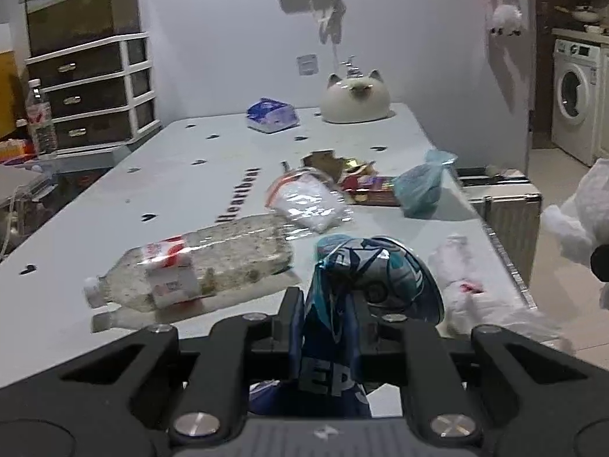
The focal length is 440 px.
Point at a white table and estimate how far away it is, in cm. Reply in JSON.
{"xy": [187, 180], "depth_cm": 79.9}
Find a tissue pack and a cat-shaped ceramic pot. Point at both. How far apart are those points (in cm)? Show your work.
Tissue pack: at (272, 114), depth: about 104.1 cm
Cat-shaped ceramic pot: at (355, 102), depth: about 104.4 cm
Difference across the image: about 20.5 cm
Depth difference = 104.4 - 104.1 = 0.3 cm
Total distance = sqrt(difference across the image^2 + depth difference^2) = sqrt(20.5^2 + 0.3^2) = 20.5 cm
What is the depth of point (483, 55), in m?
1.17
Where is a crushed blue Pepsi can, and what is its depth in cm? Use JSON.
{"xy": [355, 285], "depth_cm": 15.6}
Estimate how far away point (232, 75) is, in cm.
123.9
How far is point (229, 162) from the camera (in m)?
0.87
